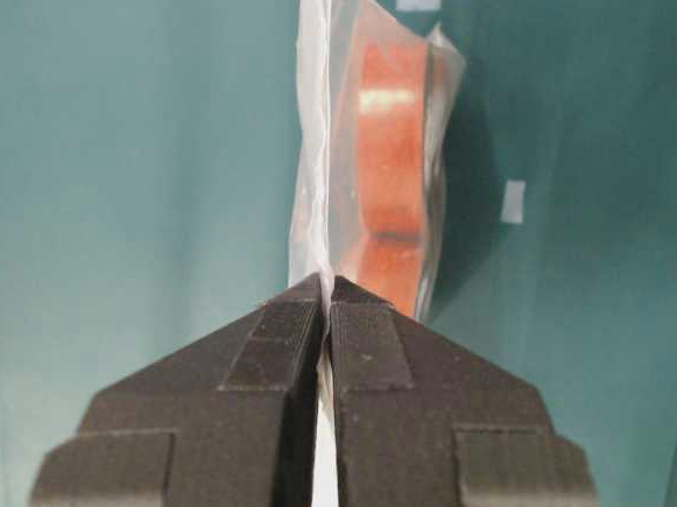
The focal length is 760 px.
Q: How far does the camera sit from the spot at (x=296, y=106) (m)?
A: 0.333m, roughly.
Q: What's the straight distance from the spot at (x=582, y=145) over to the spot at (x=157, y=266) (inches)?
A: About 7.8in.
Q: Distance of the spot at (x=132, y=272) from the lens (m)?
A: Roughly 0.361m.
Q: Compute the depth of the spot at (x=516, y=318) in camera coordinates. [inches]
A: The depth is 13.4in.
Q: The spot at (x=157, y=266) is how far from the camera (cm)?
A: Close to 35.9cm.
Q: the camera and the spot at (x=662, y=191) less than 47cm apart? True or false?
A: True
